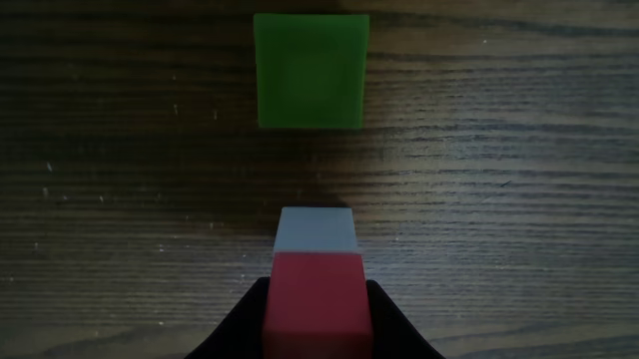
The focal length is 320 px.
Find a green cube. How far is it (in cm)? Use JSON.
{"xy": [310, 45], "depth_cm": 7.2}
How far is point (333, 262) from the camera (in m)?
0.085
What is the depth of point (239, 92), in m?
0.103
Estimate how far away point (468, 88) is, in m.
0.101
